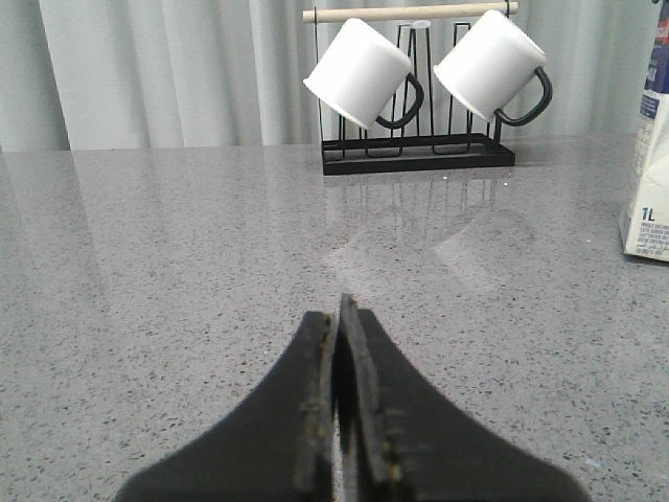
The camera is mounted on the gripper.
[INFO] measured depth of the surface at column 456, row 393: 24.0 centimeters
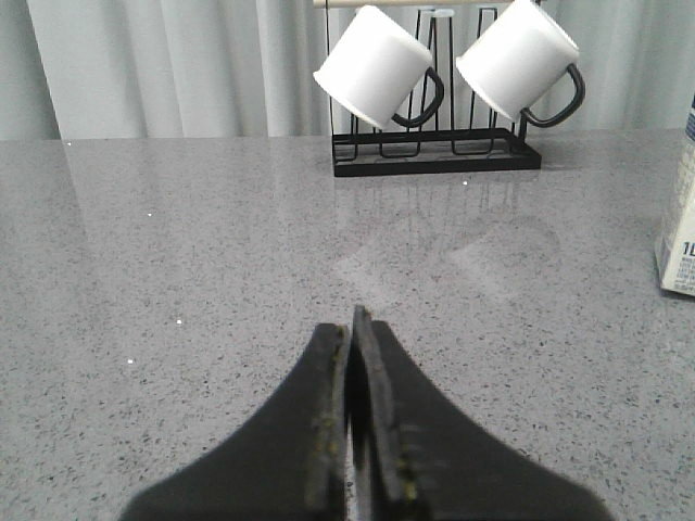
[INFO] measured depth of the surface at column 658, row 131: 71.3 centimeters
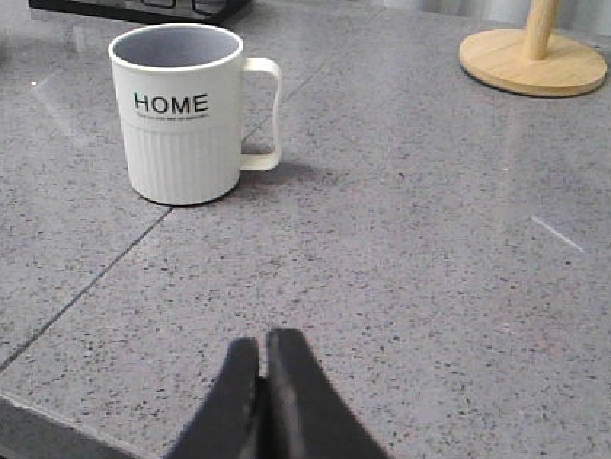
[INFO] measured depth of the surface at column 69, row 334: 36.1 centimeters
